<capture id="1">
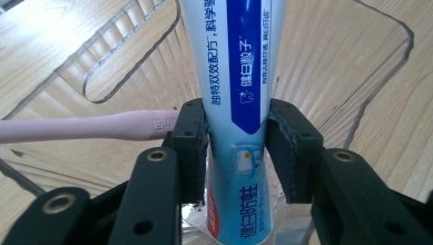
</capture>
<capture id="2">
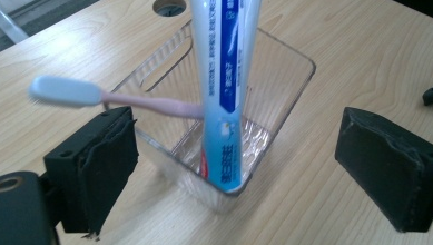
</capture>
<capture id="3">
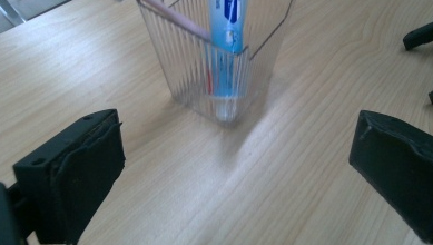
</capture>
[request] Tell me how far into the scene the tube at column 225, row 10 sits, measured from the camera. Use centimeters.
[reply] 20.2
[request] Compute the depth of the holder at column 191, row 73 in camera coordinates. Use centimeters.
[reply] 20.3
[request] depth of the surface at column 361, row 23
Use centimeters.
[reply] 34.1
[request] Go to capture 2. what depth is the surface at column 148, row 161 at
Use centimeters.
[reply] 23.8
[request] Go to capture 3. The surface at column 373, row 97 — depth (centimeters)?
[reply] 27.1
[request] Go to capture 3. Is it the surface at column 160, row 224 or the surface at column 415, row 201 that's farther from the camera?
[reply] surface at column 160, row 224
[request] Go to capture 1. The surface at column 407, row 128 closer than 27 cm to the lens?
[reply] Yes
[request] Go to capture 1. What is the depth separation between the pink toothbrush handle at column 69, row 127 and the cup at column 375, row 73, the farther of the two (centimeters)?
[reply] 12.9
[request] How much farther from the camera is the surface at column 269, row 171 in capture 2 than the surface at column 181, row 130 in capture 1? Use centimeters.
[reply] 15.6
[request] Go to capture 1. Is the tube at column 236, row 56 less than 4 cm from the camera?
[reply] No
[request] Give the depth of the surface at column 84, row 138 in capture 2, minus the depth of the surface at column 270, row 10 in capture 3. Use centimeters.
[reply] -16.0
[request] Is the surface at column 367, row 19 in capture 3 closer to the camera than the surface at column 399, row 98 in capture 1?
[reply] No
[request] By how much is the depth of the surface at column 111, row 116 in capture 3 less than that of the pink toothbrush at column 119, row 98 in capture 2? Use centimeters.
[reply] 4.9
